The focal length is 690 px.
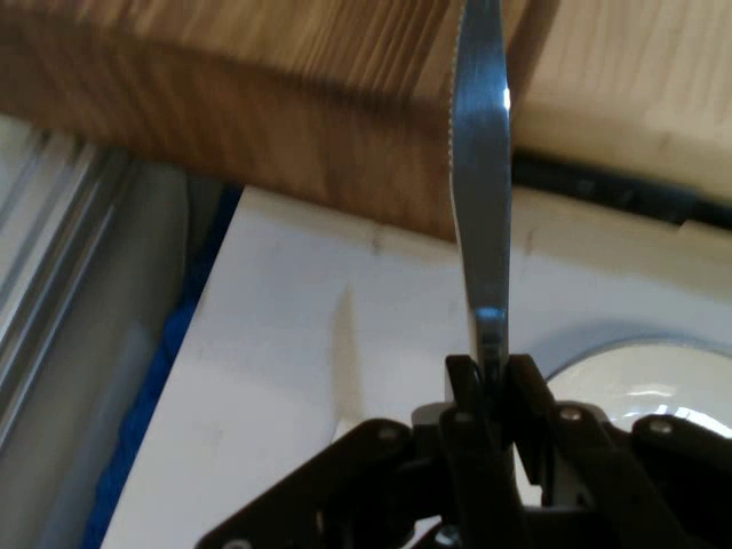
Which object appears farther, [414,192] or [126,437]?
[126,437]

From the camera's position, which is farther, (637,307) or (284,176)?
(284,176)

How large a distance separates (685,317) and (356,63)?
24.2 cm

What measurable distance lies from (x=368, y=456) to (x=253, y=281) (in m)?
0.34

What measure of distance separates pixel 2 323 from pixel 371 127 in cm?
32.7

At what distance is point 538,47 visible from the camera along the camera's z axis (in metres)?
0.34

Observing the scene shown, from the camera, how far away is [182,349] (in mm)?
441

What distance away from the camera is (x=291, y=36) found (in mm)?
353

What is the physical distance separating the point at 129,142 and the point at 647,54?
0.35 meters

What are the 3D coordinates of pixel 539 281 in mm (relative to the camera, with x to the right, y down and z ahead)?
(107, 5, 430)

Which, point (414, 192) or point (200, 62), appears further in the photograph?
point (414, 192)

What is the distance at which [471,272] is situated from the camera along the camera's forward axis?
164mm

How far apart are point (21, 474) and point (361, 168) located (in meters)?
0.45

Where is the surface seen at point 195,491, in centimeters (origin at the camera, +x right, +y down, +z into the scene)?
(-10.0, 12.7, 40.5)

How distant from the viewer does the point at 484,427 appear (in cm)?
13.0

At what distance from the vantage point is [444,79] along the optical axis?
33.0 centimetres

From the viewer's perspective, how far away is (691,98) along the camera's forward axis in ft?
1.08

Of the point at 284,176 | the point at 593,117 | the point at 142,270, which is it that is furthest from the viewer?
the point at 142,270

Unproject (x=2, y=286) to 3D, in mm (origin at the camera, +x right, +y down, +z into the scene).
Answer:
(-268, 9, 514)

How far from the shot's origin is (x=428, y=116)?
13.19 inches

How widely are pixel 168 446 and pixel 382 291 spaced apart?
0.526ft

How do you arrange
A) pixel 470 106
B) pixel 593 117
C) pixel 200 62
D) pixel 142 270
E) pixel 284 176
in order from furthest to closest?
pixel 142 270
pixel 284 176
pixel 200 62
pixel 593 117
pixel 470 106

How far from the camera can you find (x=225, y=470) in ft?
1.34
